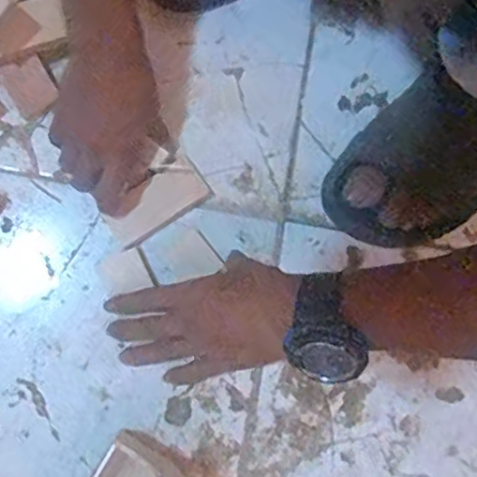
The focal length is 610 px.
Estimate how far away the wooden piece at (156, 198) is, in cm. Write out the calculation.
Edge pixels: (110, 232), (198, 171)
Actual span ≈ 9.4 cm
Span in the image = sqrt((198 - 110)^2 + (232 - 171)^2) = 107 px
Distance = focal length * actual span / span in the image = 610 * 9.4 / 107 = 53.6 cm
